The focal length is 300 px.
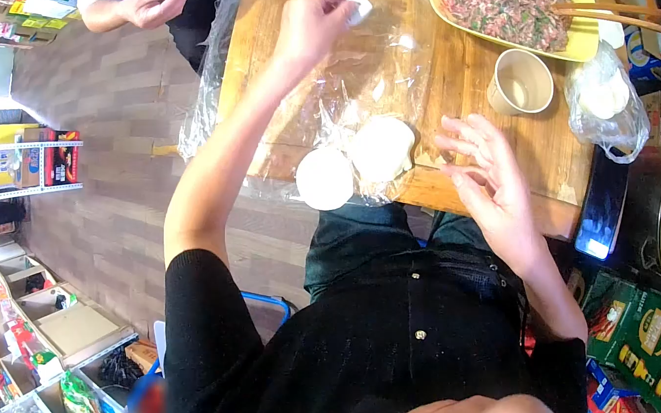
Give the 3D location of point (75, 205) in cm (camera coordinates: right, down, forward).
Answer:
(-175.5, -4.7, 154.7)

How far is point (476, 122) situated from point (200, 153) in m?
0.285

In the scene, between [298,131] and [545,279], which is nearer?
[545,279]

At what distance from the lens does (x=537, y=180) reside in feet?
1.114

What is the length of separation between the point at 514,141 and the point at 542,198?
0.283 feet

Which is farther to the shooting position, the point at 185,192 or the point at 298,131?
the point at 298,131

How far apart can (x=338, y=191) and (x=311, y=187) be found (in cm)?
3.9

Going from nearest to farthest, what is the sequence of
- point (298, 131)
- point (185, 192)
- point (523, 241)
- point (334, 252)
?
point (523, 241) → point (185, 192) → point (298, 131) → point (334, 252)

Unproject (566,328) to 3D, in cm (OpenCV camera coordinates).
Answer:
(29.4, 14.0, 26.4)

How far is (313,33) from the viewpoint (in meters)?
0.288

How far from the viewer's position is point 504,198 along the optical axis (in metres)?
0.232

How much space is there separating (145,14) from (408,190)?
456 millimetres

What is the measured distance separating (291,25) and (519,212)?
0.293 meters

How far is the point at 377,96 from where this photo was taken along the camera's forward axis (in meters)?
0.388

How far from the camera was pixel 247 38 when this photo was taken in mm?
435

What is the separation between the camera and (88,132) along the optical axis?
1.483m

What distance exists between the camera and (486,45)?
0.336 metres

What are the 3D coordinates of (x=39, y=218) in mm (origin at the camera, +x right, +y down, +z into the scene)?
(-2543, 38, 1727)

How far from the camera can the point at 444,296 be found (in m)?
0.322

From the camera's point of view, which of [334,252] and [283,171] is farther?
[334,252]

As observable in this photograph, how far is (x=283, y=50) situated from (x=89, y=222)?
195.9 cm

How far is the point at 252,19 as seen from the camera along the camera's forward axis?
1.403 ft

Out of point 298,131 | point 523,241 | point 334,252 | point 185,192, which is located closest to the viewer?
point 523,241
